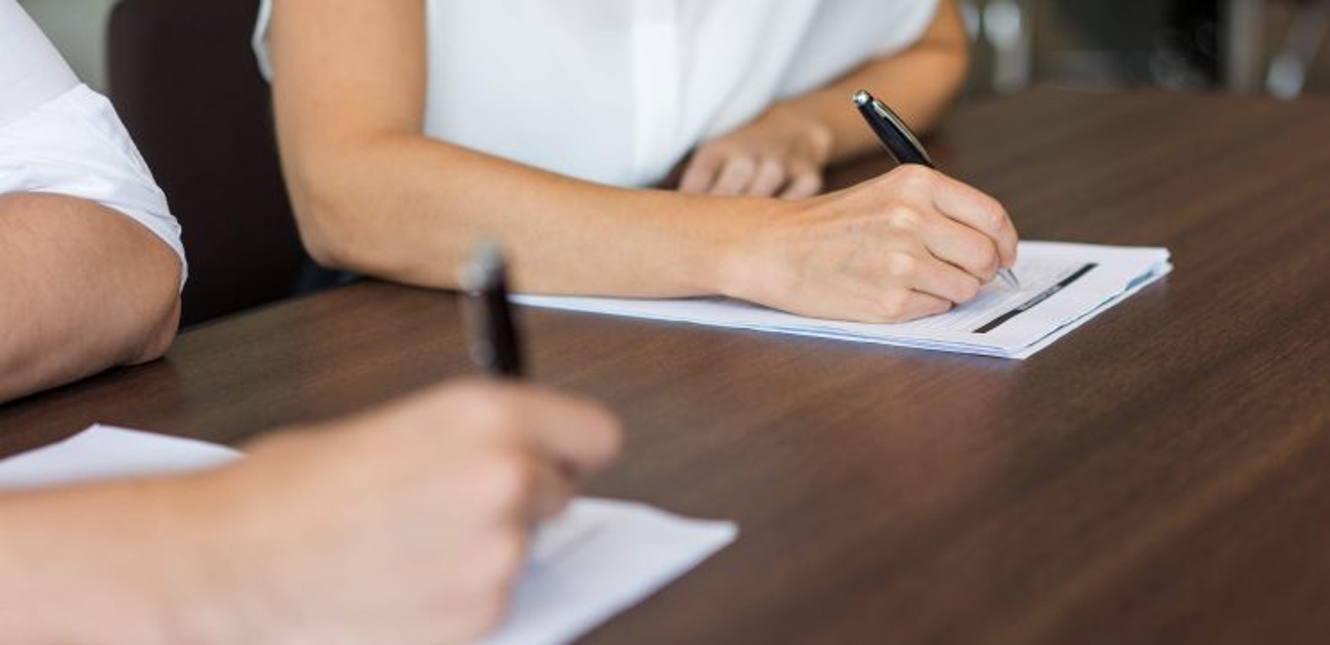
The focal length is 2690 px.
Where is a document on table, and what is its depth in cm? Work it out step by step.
Pixel: (959, 328)
Edges: (518, 301), (1169, 269)
Size in the image = √((1169 − 518)² + (301 − 269)²) = 652 px
Physical size ≈ 28.9 cm
Depth = focal length × physical size ÷ size in the image = 2690 × 28.9 ÷ 652 = 119.2 cm
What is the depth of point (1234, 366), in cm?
108.5
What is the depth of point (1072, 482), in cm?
97.9
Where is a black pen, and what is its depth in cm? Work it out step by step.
Pixel: (904, 146)
Edges: (859, 90), (1019, 287)
Size in the image = √((1019 − 859)² + (287 − 90)²) = 254 px
Physical size ≈ 11.6 cm
Depth = focal length × physical size ÷ size in the image = 2690 × 11.6 ÷ 254 = 122.9 cm
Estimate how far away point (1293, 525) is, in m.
0.942
